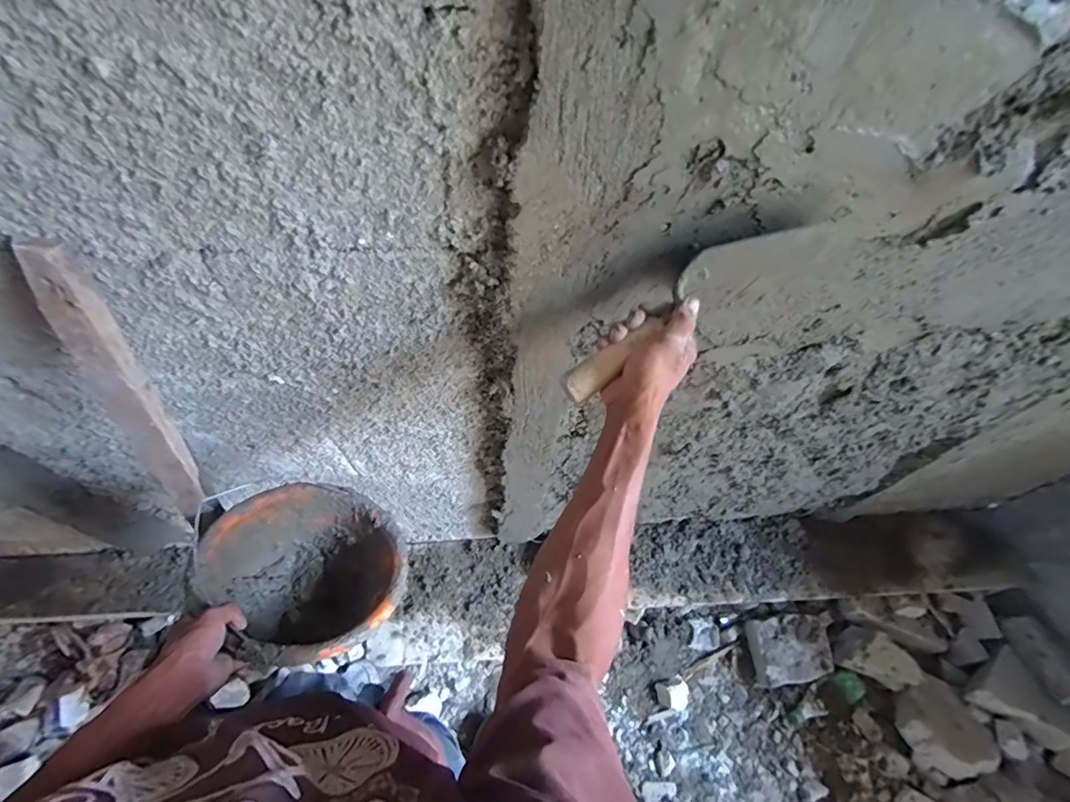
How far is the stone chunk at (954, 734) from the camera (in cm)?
120.7
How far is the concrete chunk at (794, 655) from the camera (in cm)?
132.5
